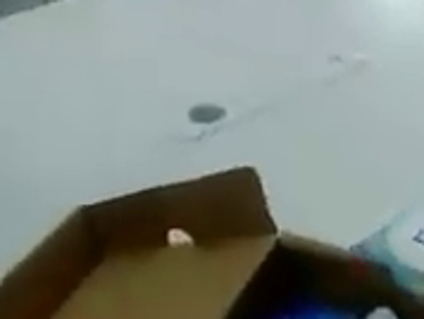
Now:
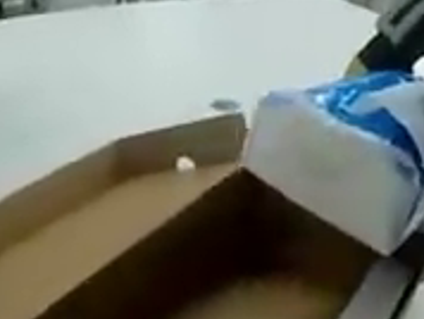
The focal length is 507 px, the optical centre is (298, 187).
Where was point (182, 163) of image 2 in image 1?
[174, 236]
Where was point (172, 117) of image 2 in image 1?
[147, 145]
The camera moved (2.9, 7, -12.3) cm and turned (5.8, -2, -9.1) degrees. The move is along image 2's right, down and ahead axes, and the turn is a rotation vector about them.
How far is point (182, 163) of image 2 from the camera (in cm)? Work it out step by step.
Same point in image 1: (174, 236)
Lens distortion: small
Without the rotation = (174, 236) rotated by (-5.8, 2, 9.1) degrees = (181, 269)
Parallax in y = 269 - 163 = 106 px
Pixels from centre = 269 - 187 = 82 px
Depth = (focal length × move down - pixels from centre × move ahead) / parallax = (507 × 7 - 82 × (-12.3)) / 106 = (3549 - (-1008.6)) / 106 = 4557.6 / 106 = 43.0 cm
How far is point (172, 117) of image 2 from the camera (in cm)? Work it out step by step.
Same point in image 1: (147, 145)
Lens distortion: too large to triangulate
Estimated depth ≈ 61.8 cm
